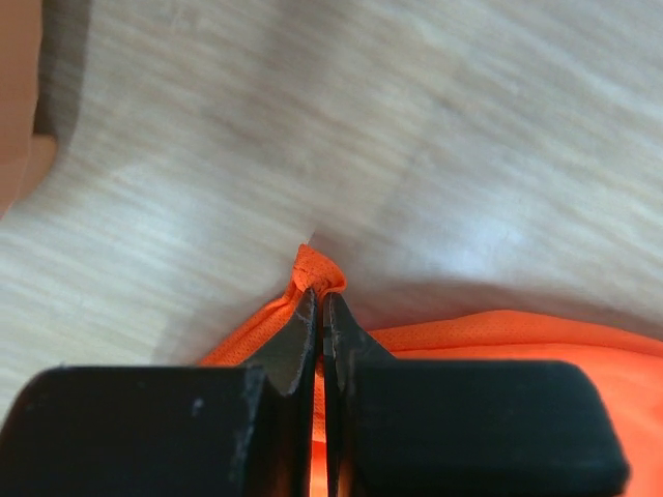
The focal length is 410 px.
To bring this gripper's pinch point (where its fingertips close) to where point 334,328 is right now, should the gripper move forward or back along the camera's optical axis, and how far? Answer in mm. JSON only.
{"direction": "back", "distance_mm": 44}

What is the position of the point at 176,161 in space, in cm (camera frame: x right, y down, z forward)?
(-5.6, -3.2, 14.5)

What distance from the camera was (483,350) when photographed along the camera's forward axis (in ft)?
0.503

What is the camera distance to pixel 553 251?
0.150 meters

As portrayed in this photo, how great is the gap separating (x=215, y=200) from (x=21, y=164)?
0.191ft

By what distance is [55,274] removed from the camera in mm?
165

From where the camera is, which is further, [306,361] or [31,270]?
[31,270]

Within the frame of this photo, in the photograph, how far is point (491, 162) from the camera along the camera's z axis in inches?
5.50

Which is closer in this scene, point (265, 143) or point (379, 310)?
point (265, 143)

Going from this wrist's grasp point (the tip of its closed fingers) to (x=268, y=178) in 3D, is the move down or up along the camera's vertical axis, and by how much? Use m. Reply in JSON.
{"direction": "up", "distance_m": 0.044}

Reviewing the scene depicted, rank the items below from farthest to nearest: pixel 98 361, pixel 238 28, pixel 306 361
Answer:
pixel 98 361 → pixel 238 28 → pixel 306 361

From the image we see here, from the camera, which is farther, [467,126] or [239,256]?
[239,256]

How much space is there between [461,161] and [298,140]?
0.057 metres

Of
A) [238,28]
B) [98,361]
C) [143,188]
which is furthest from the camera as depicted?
[98,361]

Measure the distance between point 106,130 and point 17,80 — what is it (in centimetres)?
3.7

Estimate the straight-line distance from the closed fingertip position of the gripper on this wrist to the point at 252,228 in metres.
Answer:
0.038

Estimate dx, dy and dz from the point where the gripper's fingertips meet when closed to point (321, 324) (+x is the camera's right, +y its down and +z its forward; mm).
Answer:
(0, 3, -31)

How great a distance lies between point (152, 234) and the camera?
156mm

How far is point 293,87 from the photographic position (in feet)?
0.440

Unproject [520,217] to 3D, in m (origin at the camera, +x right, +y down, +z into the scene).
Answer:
(0.068, -0.012, 0.146)

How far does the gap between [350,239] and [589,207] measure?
86 mm

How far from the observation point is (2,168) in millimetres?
111

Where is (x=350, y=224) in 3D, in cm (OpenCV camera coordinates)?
(0.7, -1.0, 15.1)

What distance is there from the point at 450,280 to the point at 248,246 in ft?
0.259

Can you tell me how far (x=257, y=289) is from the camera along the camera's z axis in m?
0.163

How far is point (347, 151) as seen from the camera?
5.55 inches

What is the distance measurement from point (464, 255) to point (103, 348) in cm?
15.9
